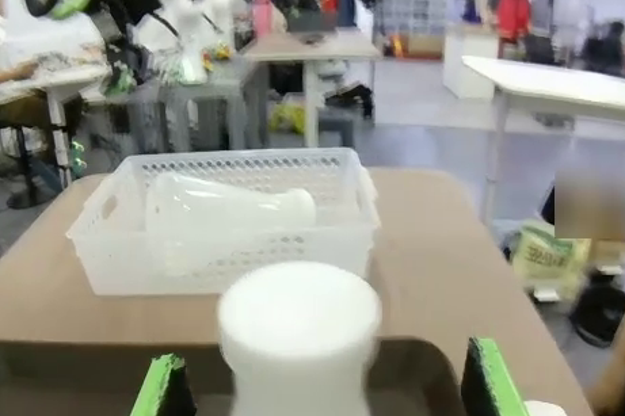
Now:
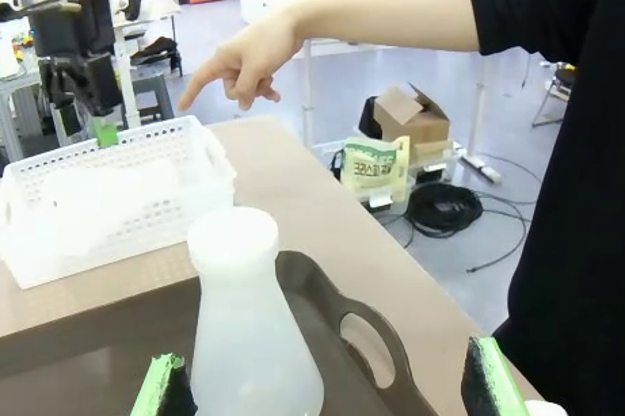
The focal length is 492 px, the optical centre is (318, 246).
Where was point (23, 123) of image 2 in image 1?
[201, 135]
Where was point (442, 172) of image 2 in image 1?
[616, 277]
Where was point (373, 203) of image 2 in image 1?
[539, 296]
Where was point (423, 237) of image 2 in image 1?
[582, 343]
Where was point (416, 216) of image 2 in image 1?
[581, 318]
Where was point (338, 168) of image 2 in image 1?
[510, 249]
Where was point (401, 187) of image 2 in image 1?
[571, 284]
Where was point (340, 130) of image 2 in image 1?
[521, 211]
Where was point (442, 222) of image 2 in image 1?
[605, 331]
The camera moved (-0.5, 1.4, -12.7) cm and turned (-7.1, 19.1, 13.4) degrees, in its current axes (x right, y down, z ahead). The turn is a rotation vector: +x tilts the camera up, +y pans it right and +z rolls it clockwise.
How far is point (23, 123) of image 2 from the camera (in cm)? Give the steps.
Same point in image 1: (201, 135)
Lens distortion: too large to triangulate
Depth ≈ 243.9 cm
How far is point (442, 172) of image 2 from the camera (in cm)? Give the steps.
Same point in image 1: (616, 277)
Lens distortion: too large to triangulate
Depth ≈ 226.7 cm
